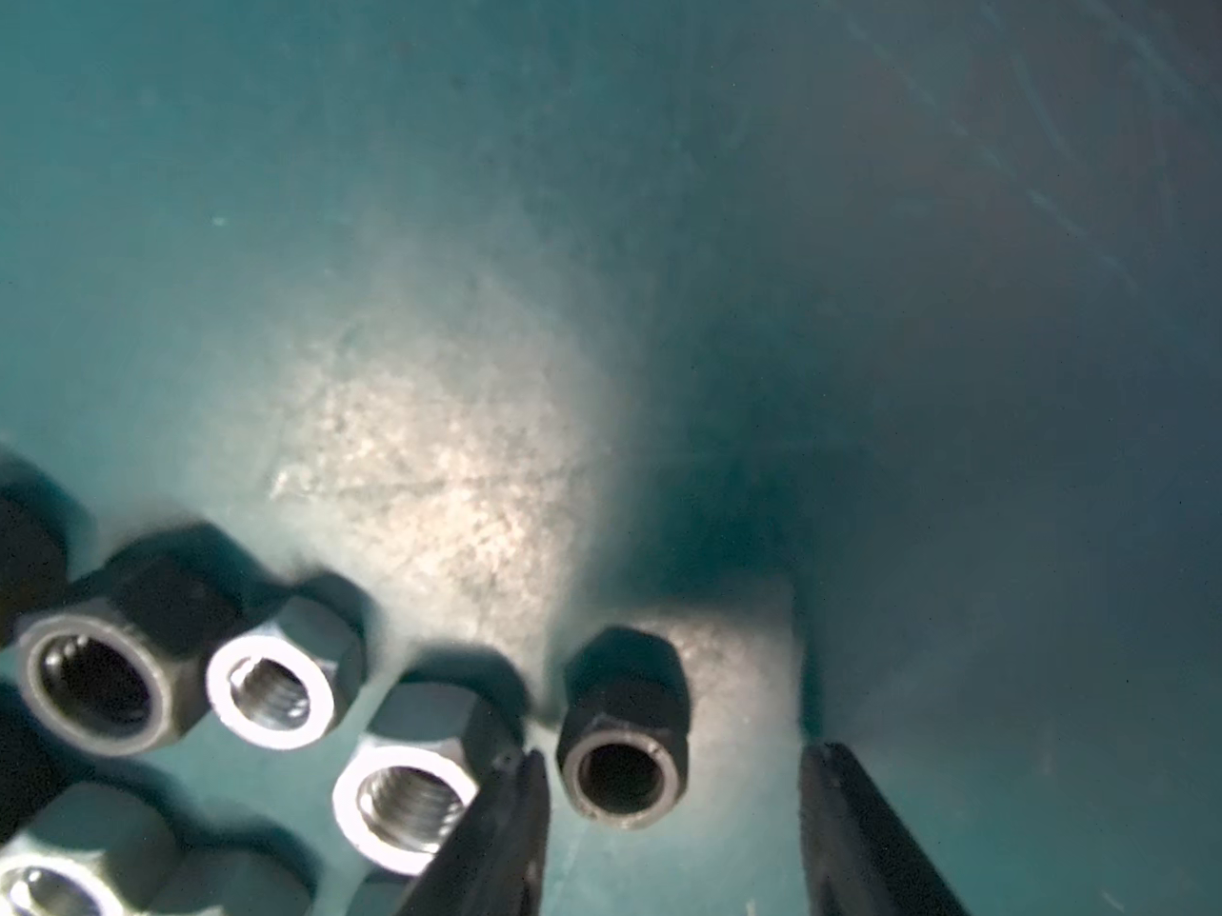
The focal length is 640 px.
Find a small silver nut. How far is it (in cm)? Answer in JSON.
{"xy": [282, 679], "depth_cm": 10.0}
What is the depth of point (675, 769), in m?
0.089
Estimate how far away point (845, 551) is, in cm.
9.0
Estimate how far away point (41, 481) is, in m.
0.095
